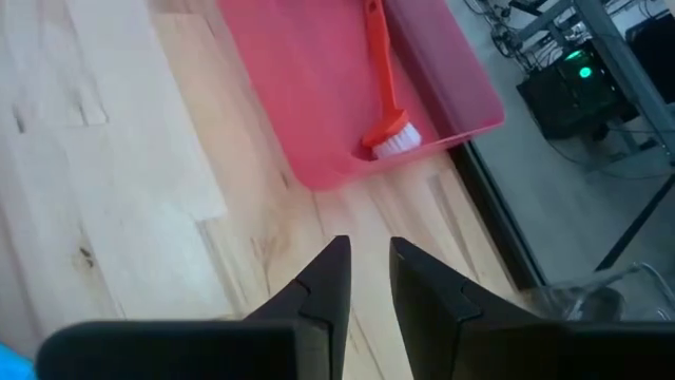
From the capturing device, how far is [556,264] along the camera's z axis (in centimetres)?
185.4

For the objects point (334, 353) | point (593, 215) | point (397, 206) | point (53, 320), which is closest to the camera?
point (334, 353)

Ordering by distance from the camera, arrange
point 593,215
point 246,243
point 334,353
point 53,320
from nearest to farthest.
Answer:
point 334,353 < point 53,320 < point 246,243 < point 593,215

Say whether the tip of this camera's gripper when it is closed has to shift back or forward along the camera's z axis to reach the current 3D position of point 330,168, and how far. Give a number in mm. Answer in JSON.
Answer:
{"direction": "forward", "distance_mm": 109}

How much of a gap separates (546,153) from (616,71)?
0.596 m

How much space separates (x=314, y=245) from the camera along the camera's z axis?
23.6 centimetres

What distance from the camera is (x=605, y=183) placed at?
2522mm

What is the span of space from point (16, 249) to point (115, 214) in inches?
1.59

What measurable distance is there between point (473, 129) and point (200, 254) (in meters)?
0.261

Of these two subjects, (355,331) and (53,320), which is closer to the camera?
(53,320)

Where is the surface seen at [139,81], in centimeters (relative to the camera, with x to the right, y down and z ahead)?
(-12.3, -6.8, 21.2)

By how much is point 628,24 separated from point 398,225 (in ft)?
9.787

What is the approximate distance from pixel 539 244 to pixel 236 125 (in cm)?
201.9

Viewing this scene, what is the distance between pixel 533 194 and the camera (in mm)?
2009

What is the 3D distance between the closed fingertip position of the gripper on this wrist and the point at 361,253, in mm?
147

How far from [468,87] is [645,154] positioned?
2.962 meters

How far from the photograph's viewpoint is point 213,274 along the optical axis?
195 millimetres

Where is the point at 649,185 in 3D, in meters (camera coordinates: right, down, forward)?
(2.596, -0.046, 2.844)

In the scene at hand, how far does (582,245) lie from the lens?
2.056 metres

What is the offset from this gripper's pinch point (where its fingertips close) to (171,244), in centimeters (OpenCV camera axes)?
(-10.2, 1.1, 7.9)

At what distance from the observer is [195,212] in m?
0.201

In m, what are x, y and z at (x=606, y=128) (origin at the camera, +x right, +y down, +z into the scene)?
(1.994, -0.463, 2.526)

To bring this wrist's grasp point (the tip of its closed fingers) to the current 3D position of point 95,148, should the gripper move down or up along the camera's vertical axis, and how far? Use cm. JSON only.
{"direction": "up", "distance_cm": 4.2}

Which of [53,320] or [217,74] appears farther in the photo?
[217,74]

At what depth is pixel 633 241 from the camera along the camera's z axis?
2.372 m

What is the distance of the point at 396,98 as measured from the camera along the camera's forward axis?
0.343m
